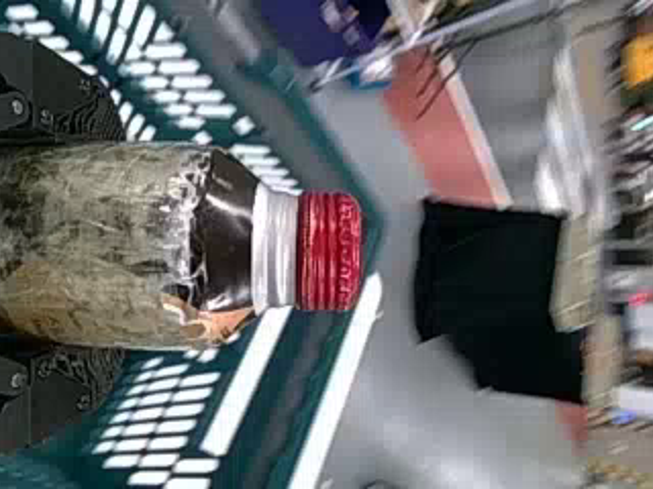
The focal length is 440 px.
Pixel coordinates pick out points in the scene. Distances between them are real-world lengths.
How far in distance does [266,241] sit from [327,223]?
0.79 inches

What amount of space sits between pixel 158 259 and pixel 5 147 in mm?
72

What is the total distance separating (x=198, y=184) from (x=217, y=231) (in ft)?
0.05

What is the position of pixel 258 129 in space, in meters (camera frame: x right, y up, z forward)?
(-0.052, 0.087, 0.329)

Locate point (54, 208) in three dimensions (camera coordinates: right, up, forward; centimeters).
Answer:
(-8.1, 1.1, 12.3)

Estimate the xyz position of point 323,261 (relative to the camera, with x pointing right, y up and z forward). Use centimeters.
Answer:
(-0.1, -0.5, 13.5)

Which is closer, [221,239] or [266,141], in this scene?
[221,239]

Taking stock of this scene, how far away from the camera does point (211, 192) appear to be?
0.12 metres

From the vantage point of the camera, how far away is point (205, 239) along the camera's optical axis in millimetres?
121

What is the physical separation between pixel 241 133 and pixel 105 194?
229mm

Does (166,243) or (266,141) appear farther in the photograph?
(266,141)

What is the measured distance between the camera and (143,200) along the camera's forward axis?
0.12 m

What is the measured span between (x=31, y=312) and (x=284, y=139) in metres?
0.23

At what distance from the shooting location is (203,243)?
12.0cm

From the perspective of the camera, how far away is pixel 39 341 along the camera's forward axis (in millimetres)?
137

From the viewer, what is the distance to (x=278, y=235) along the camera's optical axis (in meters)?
0.13

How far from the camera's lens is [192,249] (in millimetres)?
119

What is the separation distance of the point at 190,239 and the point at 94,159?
4.4 centimetres

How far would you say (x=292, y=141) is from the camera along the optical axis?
0.33 metres

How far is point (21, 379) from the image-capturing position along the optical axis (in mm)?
114
